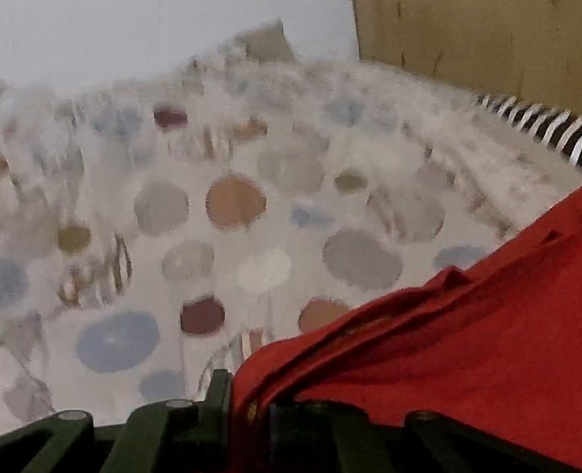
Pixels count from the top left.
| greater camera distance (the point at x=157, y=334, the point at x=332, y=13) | the point at x=332, y=13 |
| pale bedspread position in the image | x=138, y=229 |
